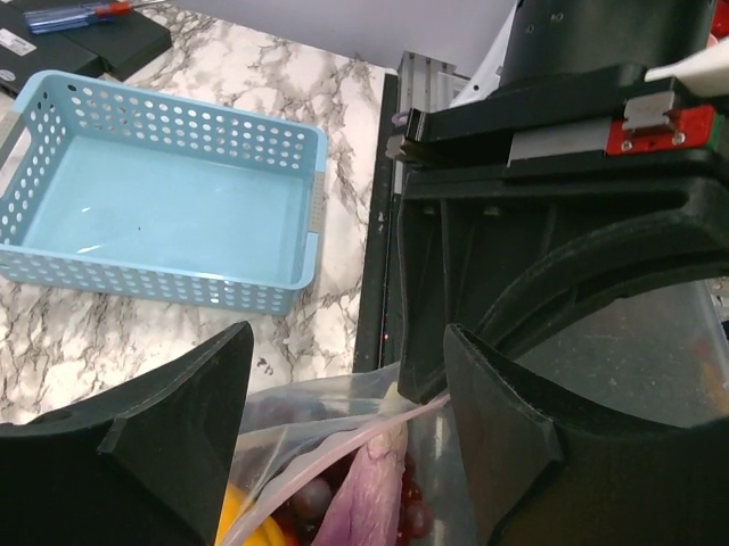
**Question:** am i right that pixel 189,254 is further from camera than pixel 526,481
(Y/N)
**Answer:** Y

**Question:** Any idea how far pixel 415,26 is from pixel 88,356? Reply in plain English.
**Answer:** In the real scene, pixel 415,26 and pixel 88,356 are separated by 0.647 meters, point to point.

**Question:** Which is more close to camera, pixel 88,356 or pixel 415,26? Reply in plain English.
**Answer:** For pixel 88,356 versus pixel 415,26, closer to the camera is pixel 88,356.

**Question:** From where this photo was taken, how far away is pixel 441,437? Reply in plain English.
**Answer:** The camera is separated from pixel 441,437 by 0.459 meters.

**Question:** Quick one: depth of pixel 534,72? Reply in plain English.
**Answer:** The z-distance from the camera to pixel 534,72 is 0.126 meters.

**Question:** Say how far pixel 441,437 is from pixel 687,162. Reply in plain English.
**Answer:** Going straight from pixel 441,437 to pixel 687,162 covers 0.416 meters.

